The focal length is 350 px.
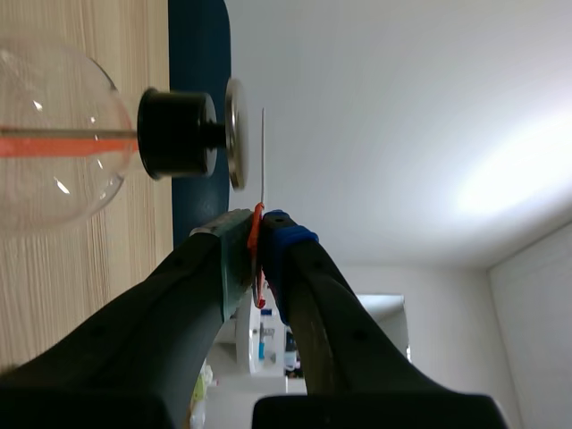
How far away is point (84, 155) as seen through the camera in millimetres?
136

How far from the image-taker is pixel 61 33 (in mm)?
259

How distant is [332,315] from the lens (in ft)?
0.23

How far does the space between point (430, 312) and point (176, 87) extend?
242.0 centimetres

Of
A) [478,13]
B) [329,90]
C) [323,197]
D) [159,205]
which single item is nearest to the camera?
[159,205]

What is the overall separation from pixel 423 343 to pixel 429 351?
6.3 centimetres

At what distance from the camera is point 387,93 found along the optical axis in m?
1.17

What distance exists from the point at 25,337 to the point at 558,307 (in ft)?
7.90

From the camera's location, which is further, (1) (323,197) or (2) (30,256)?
(1) (323,197)

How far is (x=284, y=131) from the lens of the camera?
4.414 ft

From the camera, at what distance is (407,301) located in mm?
2491

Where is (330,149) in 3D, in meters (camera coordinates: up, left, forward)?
(0.255, -0.157, 1.426)

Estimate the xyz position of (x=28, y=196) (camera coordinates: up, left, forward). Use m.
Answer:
(0.006, 0.099, 0.129)

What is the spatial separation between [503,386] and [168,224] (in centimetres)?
259.4

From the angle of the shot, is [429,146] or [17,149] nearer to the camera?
[17,149]

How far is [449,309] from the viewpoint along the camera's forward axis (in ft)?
8.06

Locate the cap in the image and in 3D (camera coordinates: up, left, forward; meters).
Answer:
[235,134], at (0.030, 0.021, 0.134)

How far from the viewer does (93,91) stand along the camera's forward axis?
0.454 ft
